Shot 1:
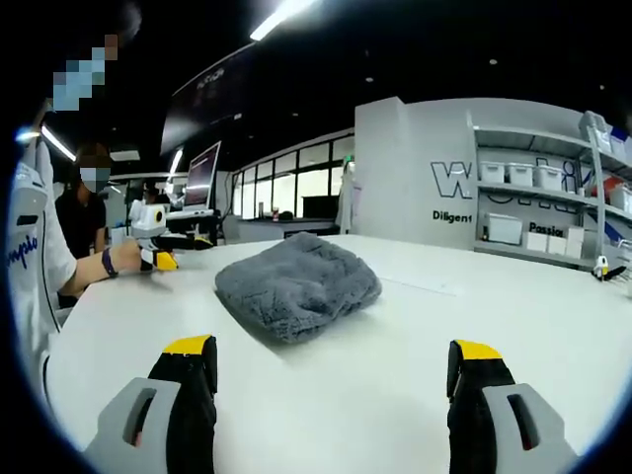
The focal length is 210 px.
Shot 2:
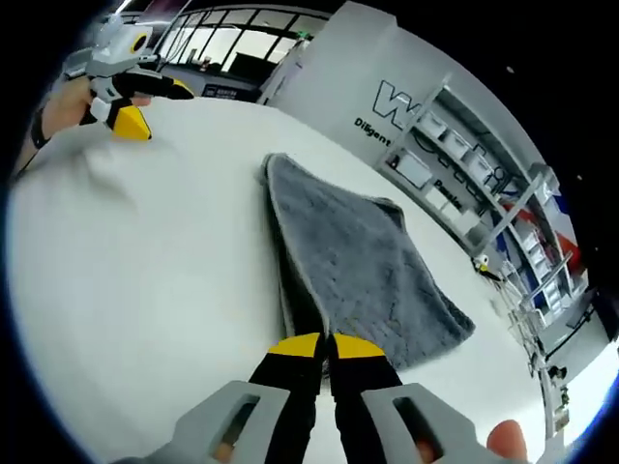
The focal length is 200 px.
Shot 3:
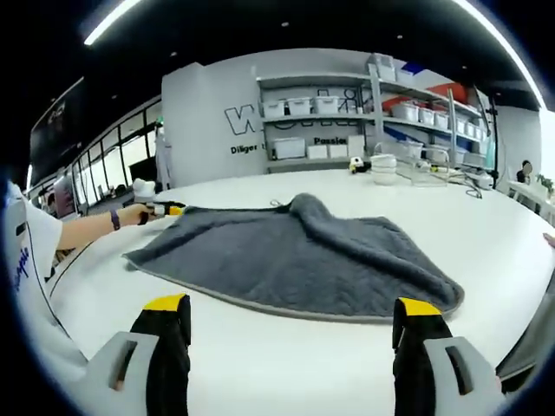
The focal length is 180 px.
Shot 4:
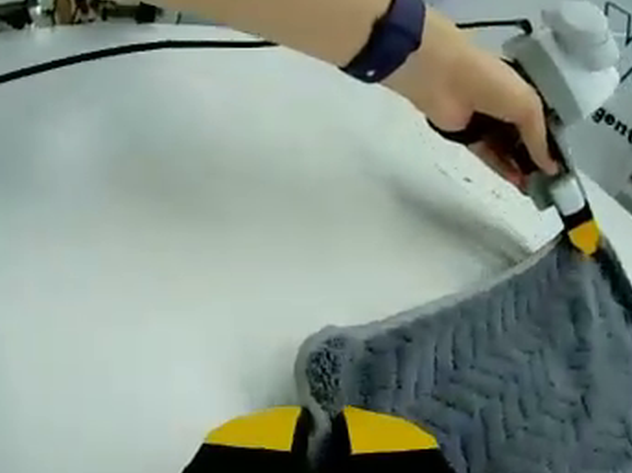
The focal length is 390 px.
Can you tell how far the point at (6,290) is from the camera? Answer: The camera is 0.13 meters from the point at (6,290).
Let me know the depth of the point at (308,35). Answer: That's 0.17 meters.
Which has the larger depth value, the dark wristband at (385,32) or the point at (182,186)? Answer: Probably the point at (182,186).
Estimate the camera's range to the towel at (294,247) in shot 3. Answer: 0.36 meters from the camera.
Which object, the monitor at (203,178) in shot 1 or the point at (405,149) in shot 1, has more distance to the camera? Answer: Farther: the point at (405,149) in shot 1
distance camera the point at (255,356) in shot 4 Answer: Approximately 0.16 meters.
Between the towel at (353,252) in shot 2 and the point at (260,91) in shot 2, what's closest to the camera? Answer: The towel at (353,252) in shot 2, by the look of it.
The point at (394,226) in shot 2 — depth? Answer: 0.37 meters from the camera.
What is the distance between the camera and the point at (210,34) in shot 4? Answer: Approximately 0.54 meters.
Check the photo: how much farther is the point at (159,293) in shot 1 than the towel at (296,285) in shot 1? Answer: About 0.04 meters.
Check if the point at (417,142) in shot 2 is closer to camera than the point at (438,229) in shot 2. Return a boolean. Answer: false
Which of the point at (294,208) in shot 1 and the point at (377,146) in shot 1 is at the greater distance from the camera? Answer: The point at (294,208) in shot 1 is more distant.
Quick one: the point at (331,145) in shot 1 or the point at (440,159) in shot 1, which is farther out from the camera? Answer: The point at (331,145) in shot 1 sits farther back.
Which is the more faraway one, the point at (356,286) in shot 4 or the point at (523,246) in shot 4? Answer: It would be the point at (523,246) in shot 4.
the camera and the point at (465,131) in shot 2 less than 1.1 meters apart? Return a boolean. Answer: false
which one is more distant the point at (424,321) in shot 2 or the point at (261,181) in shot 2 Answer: The point at (261,181) in shot 2 is the farther one.
